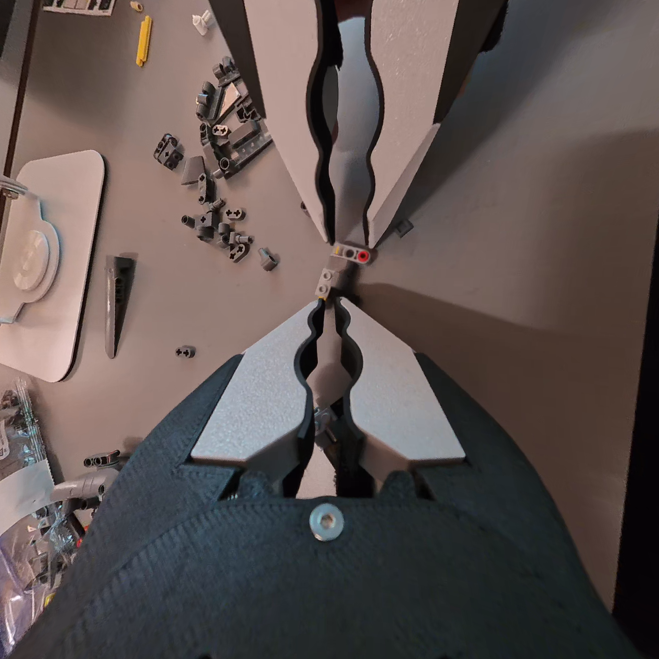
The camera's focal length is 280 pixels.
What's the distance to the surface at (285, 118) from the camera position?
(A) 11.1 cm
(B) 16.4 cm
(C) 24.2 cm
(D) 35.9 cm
(A)
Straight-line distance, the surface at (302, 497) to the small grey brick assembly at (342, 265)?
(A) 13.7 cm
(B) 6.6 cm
(A)
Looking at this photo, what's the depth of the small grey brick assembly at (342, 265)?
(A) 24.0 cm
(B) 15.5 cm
(B)
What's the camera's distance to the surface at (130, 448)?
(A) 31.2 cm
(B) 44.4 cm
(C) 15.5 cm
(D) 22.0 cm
(D)
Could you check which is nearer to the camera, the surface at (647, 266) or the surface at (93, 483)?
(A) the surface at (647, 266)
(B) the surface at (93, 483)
(A)
